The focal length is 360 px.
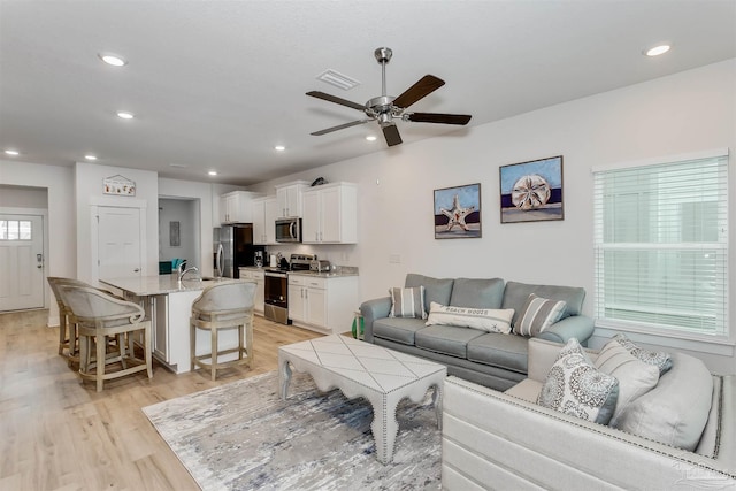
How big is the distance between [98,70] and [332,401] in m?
3.16

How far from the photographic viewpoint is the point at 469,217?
416 cm

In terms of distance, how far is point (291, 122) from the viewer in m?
3.88

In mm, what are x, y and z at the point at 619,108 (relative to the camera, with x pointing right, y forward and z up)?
(2195, 3121, 1195)

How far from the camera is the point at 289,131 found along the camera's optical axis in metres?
4.19

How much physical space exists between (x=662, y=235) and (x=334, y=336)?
115 inches

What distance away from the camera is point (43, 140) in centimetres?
443

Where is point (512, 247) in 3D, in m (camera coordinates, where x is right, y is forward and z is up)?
(1.55, 3.83, -0.02)

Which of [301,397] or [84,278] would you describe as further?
[84,278]

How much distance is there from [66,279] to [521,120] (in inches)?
199

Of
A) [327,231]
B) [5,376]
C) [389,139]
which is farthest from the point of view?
[327,231]

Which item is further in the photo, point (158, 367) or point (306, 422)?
point (158, 367)

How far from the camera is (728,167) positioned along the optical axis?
2.67m

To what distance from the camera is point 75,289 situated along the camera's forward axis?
316 cm

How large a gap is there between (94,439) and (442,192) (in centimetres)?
396

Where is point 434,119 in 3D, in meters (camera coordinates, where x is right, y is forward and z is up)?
(0.49, 2.64, 0.93)

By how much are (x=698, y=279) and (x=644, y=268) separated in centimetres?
35

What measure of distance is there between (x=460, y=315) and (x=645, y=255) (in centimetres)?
165

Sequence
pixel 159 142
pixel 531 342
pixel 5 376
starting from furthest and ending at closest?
pixel 159 142, pixel 5 376, pixel 531 342

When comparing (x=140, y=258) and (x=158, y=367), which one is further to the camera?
(x=140, y=258)

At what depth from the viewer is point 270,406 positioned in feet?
9.61

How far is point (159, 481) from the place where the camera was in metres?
2.04

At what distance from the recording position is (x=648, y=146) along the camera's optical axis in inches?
118
